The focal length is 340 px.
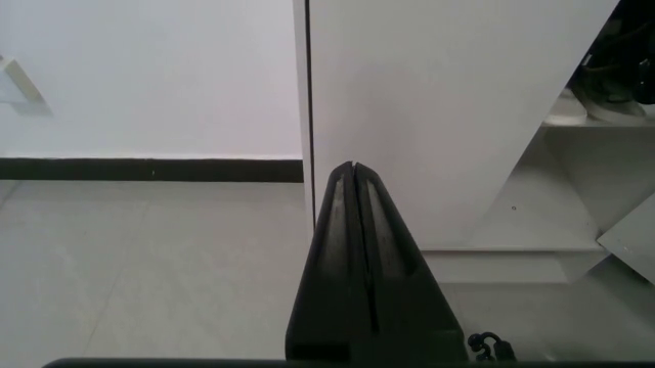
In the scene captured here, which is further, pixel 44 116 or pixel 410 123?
pixel 44 116

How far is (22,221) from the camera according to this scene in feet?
2.18

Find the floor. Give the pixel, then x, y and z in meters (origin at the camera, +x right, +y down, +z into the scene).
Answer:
[154, 267], at (-0.317, 0.149, 0.608)

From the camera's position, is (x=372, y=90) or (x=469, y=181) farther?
(x=469, y=181)

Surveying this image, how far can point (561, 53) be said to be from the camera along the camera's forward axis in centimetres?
26.4

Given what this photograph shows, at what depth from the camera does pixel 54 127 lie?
2.056ft

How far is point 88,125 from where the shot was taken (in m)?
0.62

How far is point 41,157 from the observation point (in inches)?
26.66

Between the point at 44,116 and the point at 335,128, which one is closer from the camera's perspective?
the point at 335,128

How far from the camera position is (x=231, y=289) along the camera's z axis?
58.5 cm

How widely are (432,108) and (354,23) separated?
0.357 ft

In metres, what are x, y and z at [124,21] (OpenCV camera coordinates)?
(-0.301, -0.248, 0.490)

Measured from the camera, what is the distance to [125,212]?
67.8 cm

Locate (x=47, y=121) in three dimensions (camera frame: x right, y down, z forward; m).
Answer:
(-0.524, -0.124, 0.616)

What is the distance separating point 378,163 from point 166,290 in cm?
45.8

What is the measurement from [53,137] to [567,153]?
0.97m

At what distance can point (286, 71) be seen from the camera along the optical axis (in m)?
0.54

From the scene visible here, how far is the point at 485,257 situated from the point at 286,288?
377 mm
